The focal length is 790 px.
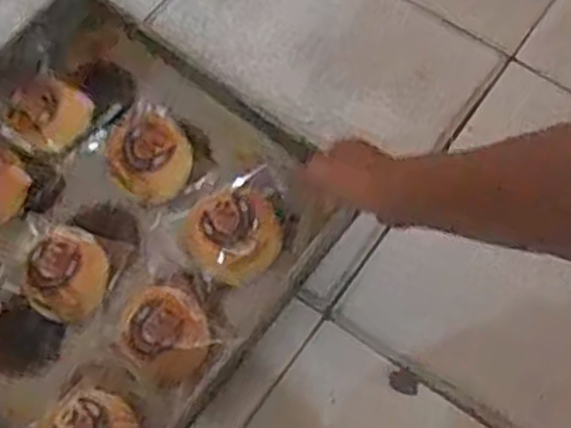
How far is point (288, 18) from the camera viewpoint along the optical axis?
1.002m

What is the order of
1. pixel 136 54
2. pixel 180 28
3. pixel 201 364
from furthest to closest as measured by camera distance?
pixel 180 28 > pixel 136 54 > pixel 201 364

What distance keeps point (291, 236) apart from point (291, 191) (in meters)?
0.046

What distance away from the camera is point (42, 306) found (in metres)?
0.811

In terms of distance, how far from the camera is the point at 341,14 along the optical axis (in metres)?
0.992

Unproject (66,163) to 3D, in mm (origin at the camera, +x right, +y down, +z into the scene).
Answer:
(-224, -52, 832)

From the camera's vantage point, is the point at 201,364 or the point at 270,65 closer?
the point at 201,364

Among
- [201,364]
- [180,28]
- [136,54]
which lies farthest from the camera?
[180,28]

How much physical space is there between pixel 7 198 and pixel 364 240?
36.7cm

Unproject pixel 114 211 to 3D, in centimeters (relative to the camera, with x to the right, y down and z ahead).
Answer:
(-17.4, -0.3, 82.4)

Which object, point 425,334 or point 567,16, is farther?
point 567,16

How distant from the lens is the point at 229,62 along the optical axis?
1.019 meters

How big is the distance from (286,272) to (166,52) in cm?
27.5

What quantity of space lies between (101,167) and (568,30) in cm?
62.6

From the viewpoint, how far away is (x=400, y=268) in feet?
2.721

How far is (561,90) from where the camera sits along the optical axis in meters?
0.896

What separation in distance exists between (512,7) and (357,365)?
0.522 meters

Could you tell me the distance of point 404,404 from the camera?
2.602 feet

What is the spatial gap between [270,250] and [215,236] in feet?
0.180

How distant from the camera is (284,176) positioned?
82.0cm

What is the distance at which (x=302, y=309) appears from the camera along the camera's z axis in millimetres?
832

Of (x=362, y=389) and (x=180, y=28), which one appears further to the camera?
(x=180, y=28)

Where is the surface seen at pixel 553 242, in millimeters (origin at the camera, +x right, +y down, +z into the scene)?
(168, 18, 488)
